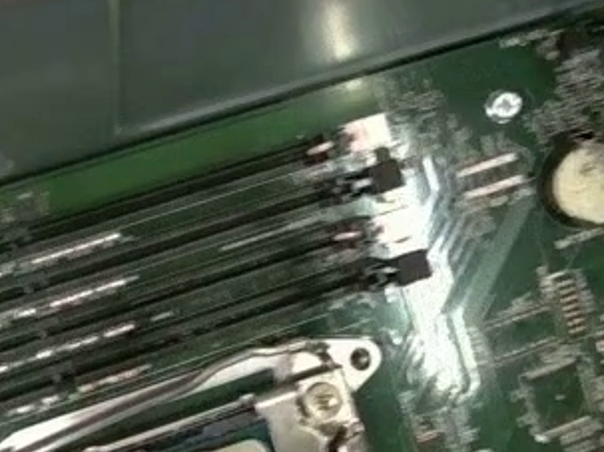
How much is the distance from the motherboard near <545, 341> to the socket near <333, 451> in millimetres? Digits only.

61

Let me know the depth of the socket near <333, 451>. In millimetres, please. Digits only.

181

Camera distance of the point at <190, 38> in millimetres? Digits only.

102

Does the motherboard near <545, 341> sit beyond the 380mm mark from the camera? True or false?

false

